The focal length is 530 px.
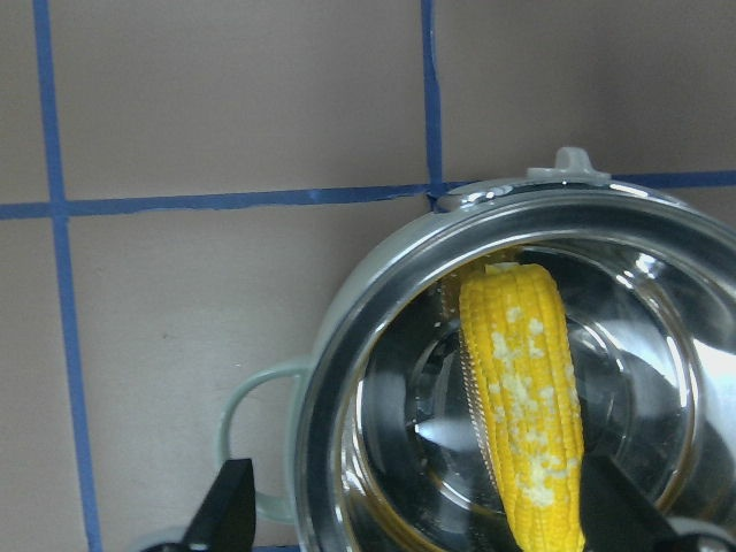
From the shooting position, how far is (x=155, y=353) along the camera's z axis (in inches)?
14.45

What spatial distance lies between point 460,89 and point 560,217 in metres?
0.150

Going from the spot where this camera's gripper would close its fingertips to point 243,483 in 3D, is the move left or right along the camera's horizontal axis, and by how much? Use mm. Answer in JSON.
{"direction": "left", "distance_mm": 44}

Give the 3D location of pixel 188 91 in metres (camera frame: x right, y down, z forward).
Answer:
(-0.121, -0.120, 0.348)

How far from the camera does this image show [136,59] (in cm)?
34.7

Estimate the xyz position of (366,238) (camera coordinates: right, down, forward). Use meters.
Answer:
(-0.005, -0.025, 0.358)

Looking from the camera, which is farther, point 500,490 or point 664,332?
point 664,332

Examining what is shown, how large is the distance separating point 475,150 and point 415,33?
0.275 ft

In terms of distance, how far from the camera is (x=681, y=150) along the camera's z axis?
34.8 cm

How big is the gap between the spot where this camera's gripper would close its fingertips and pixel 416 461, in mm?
176

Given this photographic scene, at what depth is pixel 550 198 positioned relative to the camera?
0.232 m

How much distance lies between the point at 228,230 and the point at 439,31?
190 mm

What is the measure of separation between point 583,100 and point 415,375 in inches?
8.20

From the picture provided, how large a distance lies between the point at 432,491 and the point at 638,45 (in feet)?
1.025

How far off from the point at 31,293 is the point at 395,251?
274mm

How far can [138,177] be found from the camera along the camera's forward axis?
0.355 metres

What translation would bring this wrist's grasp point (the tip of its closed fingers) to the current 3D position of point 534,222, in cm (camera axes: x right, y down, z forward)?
(5.9, -8.2, 7.3)

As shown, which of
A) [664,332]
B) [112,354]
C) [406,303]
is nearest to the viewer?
[406,303]

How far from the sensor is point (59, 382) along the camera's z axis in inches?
14.55

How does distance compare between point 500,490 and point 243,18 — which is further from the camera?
point 243,18

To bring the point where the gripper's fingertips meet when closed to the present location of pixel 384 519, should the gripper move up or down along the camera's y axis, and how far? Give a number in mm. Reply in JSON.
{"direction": "down", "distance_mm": 82}

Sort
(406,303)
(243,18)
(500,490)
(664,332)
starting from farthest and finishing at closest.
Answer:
(243,18), (664,332), (500,490), (406,303)

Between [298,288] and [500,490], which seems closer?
[500,490]

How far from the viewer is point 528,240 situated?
0.782ft

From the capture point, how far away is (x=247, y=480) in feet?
0.455

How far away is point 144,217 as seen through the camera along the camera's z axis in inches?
14.08

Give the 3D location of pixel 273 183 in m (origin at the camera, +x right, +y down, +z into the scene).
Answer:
(-0.066, -0.061, 0.353)
